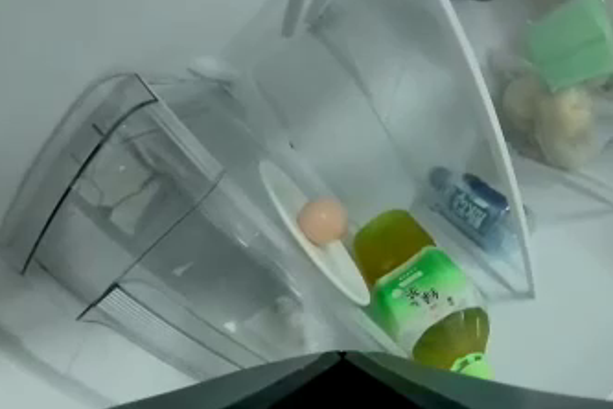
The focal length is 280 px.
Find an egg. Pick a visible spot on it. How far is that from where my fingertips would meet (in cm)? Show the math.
Where the fingertips would meet: at (361, 346), depth ≈ 11.0 cm
Egg: at (321, 218), depth ≈ 21.5 cm
Forward = object depth - fingertip depth = 21.5 - 11.0 = 10.5 cm
Right of the fingertips ≈ -2.4 cm
Down from the fingertips ≈ -5.4 cm
Total distance = √(forward² + right² + down²) = √(10.5² + (-2.4)² + (-5.4)²) = 12.0 cm
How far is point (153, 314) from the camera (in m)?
0.148
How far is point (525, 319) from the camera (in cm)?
29.5
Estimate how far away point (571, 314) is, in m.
0.263
